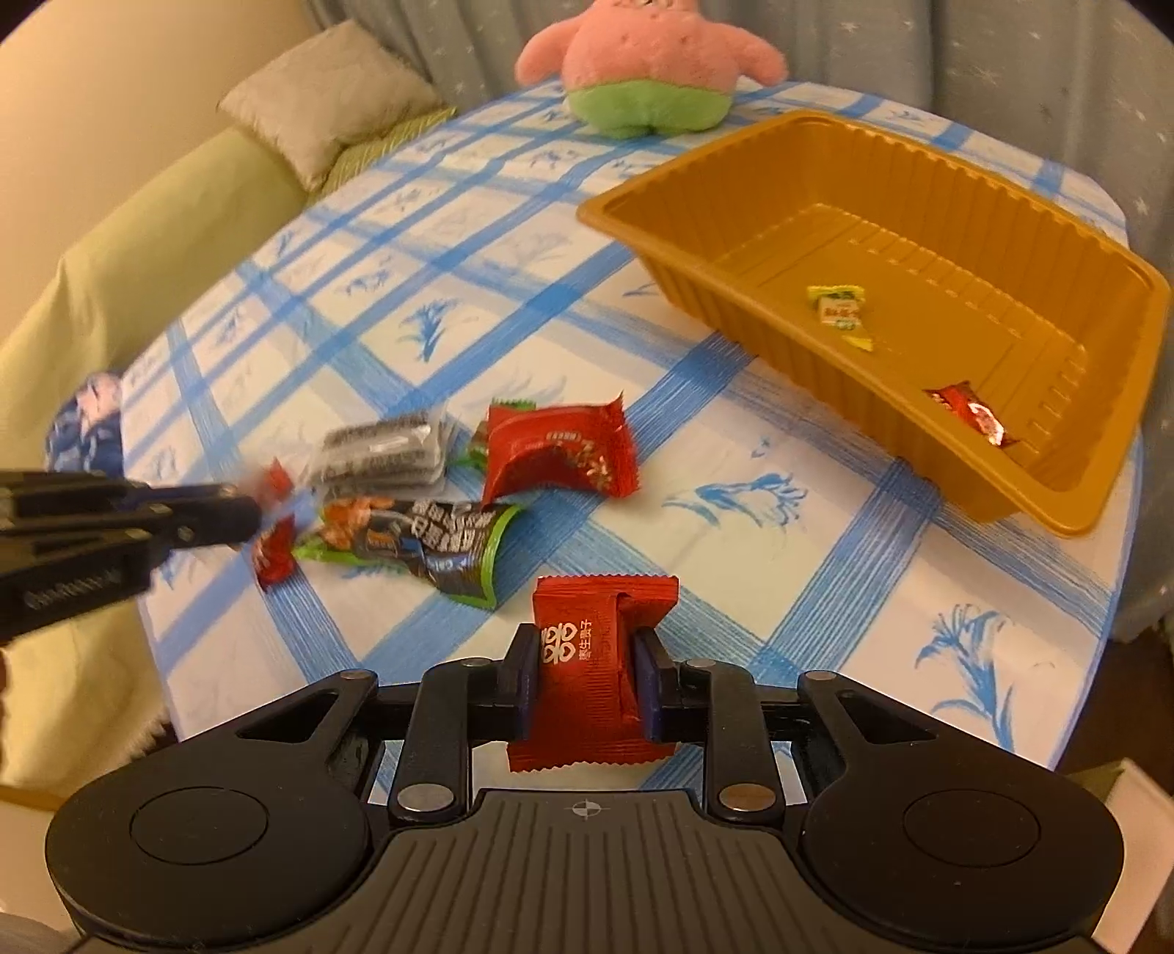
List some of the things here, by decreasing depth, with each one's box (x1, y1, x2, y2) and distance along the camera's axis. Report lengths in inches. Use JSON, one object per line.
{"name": "beige pillow", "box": [219, 21, 443, 192], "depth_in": 36.7}
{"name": "pink green plush toy", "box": [515, 0, 787, 138], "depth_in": 14.3}
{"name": "black green snack packet", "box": [450, 400, 537, 473], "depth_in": 9.9}
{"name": "yellow candy packet", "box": [807, 285, 874, 352], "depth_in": 9.7}
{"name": "orange plastic tray", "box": [578, 111, 1170, 536], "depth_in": 8.6}
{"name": "black green snack packet", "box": [292, 497, 520, 609], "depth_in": 8.6}

